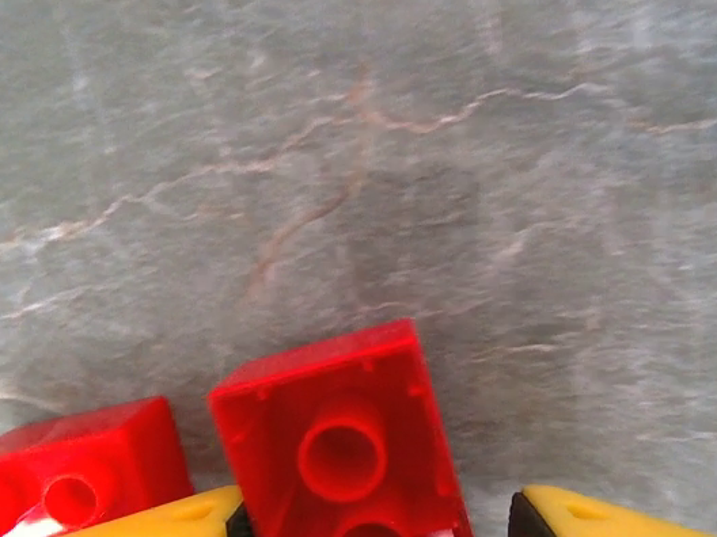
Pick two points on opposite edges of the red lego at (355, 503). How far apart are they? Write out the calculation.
Physical size ≈ 3.1 cm
Edge pixels: (257, 531), (453, 476)
Size in the image = √((453 - 257)² + (531 - 476)²) = 204 px
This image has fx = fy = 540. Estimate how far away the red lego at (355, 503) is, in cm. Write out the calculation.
Distance = focal length × physical size / size in the image = 540 × 3.1 / 204 = 8.2 cm
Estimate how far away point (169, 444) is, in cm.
9.8
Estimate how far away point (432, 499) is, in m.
0.087
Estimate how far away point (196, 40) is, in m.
0.092
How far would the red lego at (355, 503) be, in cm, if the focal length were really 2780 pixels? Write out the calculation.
Distance = focal length × physical size / size in the image = 2780 × 3.1 / 204 = 42.2 cm
